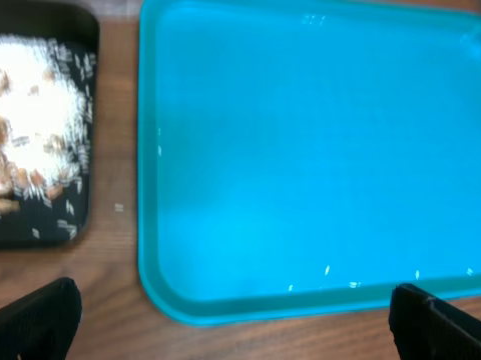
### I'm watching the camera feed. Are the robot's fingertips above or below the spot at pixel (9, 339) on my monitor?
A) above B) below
A

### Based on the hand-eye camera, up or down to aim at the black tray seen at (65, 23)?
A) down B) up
B

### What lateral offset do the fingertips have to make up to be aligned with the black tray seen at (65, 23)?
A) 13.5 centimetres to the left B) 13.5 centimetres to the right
A

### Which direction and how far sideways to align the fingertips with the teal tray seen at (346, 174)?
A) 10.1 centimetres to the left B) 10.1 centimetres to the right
B

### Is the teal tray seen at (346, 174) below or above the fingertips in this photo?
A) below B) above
B

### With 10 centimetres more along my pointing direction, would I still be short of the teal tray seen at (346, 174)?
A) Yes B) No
A

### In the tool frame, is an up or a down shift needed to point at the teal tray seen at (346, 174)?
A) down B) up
A

